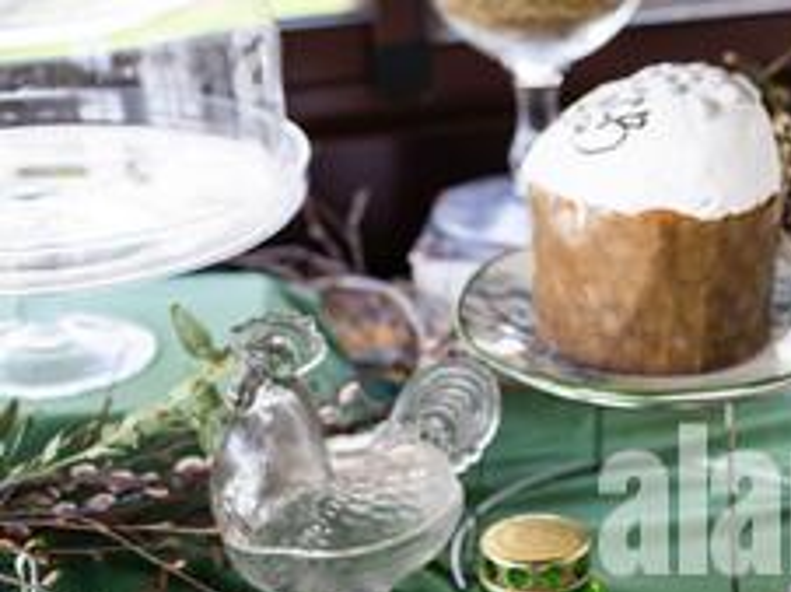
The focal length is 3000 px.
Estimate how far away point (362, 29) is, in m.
2.084
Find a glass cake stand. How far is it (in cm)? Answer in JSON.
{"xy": [607, 390], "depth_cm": 150.3}
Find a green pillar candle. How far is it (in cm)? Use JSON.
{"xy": [547, 579], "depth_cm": 147.7}
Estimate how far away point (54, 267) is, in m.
1.595
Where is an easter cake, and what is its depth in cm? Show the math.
Position in the image: (656, 222)
Opposite edges: (635, 373), (677, 64)
Span in pixels = √((677 - 635)² + (373 - 64)²) = 312 px
Real span ≈ 15.7 cm
Depth = focal length × real span / span in pixels = 3000 × 15.7 / 312 = 151.0 cm
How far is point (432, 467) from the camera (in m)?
1.576
